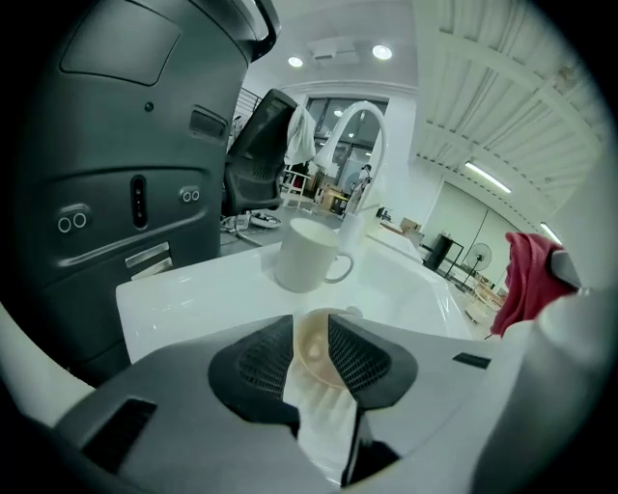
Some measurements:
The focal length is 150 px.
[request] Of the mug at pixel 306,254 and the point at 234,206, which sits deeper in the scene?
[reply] The point at 234,206, it's more distant.
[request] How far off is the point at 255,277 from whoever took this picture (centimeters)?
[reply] About 20.7 centimeters from the camera.
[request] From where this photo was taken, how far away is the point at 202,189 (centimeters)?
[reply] Looks like 29.8 centimeters.
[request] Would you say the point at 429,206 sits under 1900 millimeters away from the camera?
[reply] no
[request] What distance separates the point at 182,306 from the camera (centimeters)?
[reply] Approximately 12.0 centimeters.
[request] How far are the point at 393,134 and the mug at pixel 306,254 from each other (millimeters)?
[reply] 5626 millimeters
